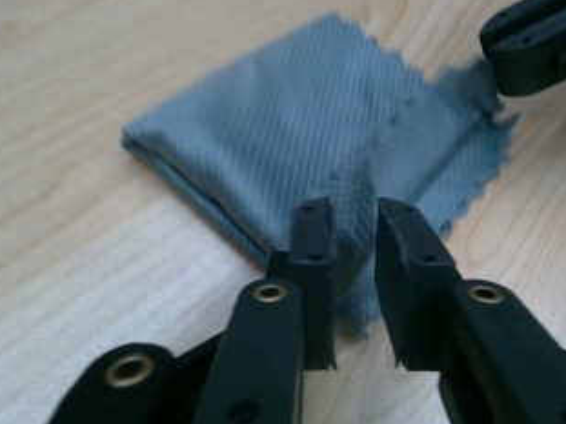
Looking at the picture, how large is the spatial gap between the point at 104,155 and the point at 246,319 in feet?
0.382

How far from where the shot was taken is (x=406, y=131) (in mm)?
161

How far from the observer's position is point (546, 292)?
133 millimetres

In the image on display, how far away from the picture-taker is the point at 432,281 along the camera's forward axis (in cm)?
7.3

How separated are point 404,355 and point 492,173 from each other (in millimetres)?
115

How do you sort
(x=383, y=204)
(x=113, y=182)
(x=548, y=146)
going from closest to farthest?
(x=383, y=204), (x=113, y=182), (x=548, y=146)

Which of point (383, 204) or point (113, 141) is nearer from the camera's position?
point (383, 204)

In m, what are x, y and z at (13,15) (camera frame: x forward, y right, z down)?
(0.197, -0.127, -0.094)

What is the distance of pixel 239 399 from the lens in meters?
0.050

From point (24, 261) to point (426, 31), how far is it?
0.215 metres

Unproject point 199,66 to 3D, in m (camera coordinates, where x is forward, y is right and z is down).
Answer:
(0.186, -0.038, -0.067)

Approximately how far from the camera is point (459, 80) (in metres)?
0.180

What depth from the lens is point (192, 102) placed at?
162 mm

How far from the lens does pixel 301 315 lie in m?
0.066

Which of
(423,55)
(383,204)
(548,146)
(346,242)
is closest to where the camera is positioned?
(383,204)

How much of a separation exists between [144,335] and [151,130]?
72mm

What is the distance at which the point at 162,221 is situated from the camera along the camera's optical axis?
0.142m

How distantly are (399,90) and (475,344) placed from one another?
0.145 m

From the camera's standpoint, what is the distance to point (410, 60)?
0.647ft

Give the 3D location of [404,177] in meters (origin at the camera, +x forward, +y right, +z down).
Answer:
(0.148, 0.047, -0.013)

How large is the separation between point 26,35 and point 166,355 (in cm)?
19.2

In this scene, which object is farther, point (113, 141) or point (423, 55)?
point (423, 55)

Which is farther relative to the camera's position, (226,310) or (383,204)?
(226,310)
